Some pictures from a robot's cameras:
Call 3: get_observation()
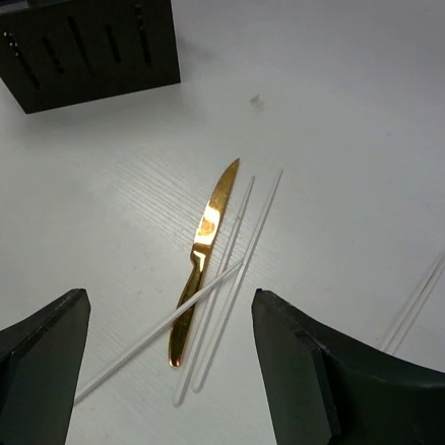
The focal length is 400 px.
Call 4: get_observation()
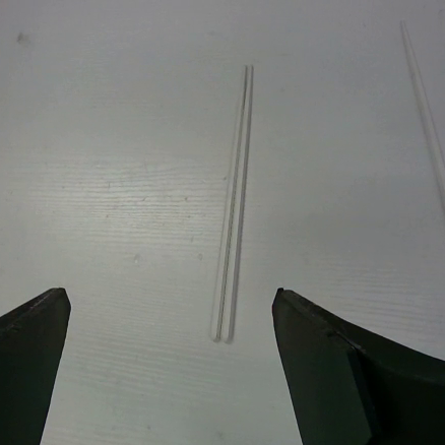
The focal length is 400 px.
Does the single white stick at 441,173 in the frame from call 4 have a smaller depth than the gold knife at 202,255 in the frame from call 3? Yes
